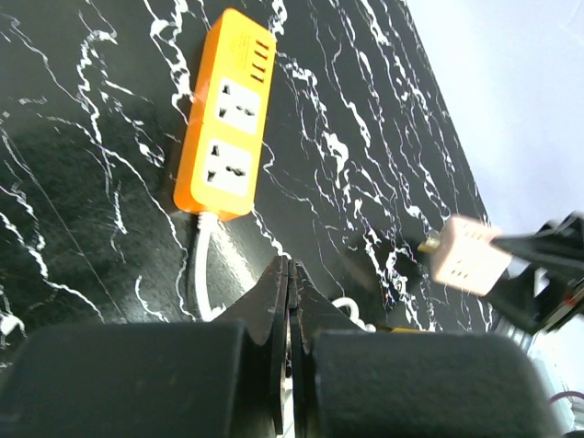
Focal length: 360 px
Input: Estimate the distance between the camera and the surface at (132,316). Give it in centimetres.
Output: Approximately 23.3 centimeters.
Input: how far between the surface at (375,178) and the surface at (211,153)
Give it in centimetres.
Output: roughly 21.6 centimeters
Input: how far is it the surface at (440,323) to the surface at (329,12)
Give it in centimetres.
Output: About 39.4 centimeters.
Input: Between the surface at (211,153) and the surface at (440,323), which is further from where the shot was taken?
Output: The surface at (440,323) is farther.
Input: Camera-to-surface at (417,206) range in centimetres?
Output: Somewhere near 45.2 centimeters.
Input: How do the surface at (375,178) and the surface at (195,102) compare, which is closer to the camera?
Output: It looks like the surface at (195,102) is nearer.
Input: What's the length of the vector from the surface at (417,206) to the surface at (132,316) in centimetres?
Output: 35.1 centimeters
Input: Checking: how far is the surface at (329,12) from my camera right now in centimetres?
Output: Its depth is about 39.6 centimeters.
